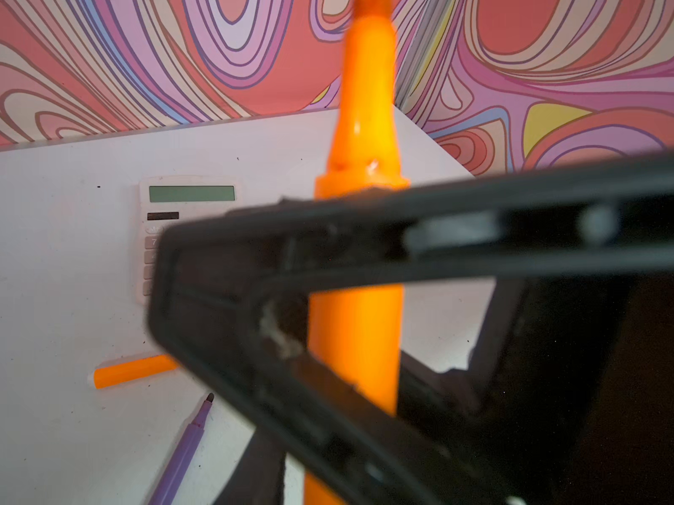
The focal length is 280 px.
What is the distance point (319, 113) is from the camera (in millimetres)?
606

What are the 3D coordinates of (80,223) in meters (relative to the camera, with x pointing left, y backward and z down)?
(0.302, -0.313, -0.032)

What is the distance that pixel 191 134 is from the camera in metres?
0.453

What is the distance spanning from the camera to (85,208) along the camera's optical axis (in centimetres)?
32.4

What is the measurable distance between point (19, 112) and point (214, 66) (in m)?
0.270

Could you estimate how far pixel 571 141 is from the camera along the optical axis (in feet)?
1.800

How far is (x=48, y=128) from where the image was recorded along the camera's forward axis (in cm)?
37.6

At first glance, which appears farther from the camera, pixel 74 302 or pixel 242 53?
pixel 242 53

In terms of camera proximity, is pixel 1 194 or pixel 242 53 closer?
pixel 1 194

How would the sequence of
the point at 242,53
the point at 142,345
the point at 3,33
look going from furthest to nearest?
the point at 242,53 > the point at 3,33 > the point at 142,345

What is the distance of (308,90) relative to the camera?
0.602 meters

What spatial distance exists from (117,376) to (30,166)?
300mm

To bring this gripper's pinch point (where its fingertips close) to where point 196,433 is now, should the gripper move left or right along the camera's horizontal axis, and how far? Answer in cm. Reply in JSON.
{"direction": "left", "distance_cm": 11.4}

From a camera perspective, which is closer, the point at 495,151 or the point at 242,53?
the point at 242,53

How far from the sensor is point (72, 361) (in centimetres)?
24.1

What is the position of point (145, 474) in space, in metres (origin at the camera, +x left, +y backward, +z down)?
(0.153, -0.218, 0.165)

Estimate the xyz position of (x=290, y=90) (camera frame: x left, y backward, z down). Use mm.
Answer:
(98, -575, -315)

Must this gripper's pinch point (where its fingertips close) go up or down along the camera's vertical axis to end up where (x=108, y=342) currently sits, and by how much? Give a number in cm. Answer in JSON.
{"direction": "down", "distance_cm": 3.1}

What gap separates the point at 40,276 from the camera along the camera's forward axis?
27.0 centimetres

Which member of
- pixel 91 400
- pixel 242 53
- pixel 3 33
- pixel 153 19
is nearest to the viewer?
pixel 91 400

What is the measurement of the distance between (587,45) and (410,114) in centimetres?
36.6

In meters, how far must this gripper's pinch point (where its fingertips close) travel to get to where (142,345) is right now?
0.253

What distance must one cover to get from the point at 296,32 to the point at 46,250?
0.494 m

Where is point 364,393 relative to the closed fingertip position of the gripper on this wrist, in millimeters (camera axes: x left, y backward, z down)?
(-11, 52, -30)

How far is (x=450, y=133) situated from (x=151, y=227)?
2.246 feet

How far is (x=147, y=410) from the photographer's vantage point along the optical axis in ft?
0.787
